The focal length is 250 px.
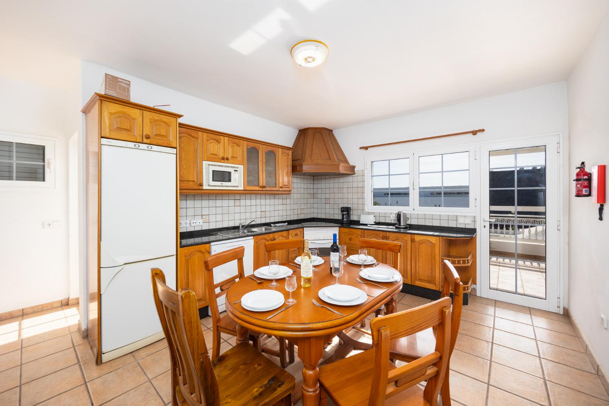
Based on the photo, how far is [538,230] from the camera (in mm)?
2936

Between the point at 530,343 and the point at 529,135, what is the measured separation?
225cm

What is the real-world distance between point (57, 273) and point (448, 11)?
182 inches

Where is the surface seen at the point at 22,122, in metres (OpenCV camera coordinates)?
(-3.04, -0.87, 2.70)

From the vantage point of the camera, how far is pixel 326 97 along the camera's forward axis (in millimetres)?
3109

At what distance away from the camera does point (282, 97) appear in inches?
122

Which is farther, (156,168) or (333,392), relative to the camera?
(156,168)

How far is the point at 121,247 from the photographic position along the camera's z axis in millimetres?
2049

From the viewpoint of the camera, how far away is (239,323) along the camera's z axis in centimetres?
126

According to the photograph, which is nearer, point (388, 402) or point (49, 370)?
point (388, 402)

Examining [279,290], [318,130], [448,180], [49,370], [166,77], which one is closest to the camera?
[279,290]

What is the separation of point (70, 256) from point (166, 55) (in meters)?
2.64

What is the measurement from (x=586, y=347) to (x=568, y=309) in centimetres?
81

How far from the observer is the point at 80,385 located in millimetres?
1787

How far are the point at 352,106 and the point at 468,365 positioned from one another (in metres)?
3.05

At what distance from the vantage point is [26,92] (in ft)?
8.80

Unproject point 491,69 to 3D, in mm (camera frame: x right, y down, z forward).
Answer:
(1842, -1321, 2465)

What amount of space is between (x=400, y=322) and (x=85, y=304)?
2920 millimetres

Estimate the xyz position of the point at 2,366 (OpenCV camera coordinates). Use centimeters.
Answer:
(-237, 128, 196)

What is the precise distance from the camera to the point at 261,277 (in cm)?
177

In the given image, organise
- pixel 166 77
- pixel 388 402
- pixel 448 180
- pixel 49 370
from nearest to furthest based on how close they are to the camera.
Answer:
pixel 388 402 → pixel 49 370 → pixel 166 77 → pixel 448 180

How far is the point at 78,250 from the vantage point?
2707 millimetres

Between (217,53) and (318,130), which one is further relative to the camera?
(318,130)
